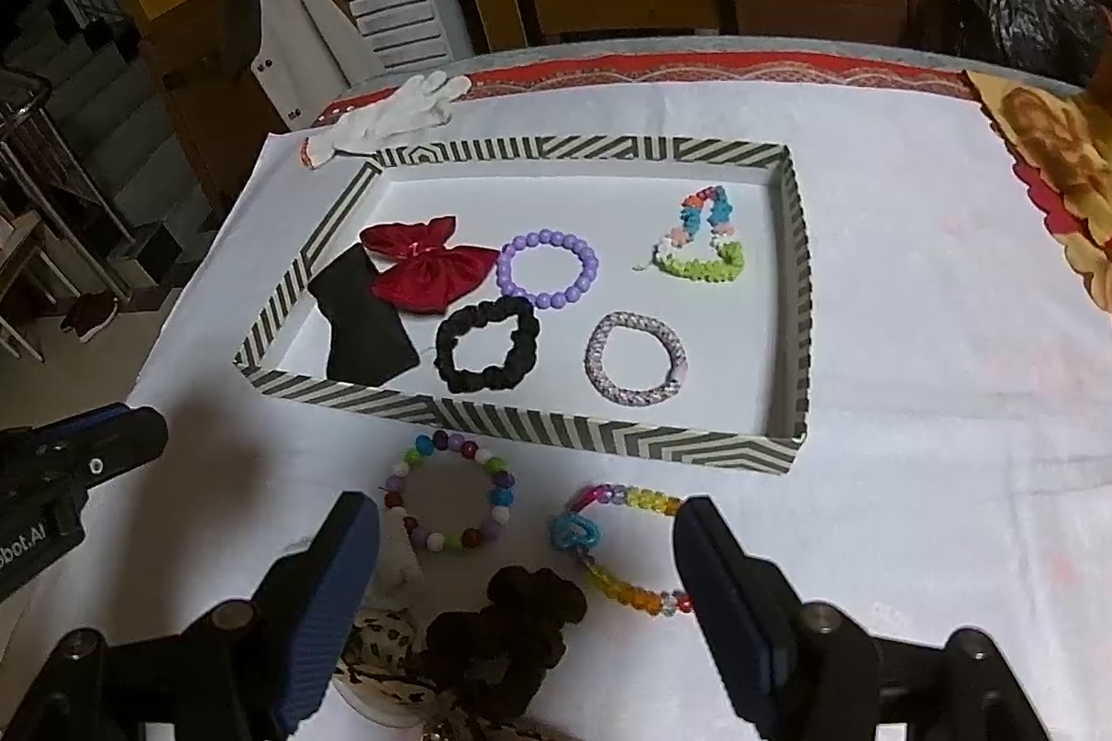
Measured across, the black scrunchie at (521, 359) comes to 0.057 m.
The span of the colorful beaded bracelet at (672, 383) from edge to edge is 0.056 m.
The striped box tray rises 0.034 m from the table.
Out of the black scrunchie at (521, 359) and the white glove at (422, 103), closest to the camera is the black scrunchie.
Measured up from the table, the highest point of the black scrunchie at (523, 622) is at 0.024 m.
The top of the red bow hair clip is 0.035 m above the table.
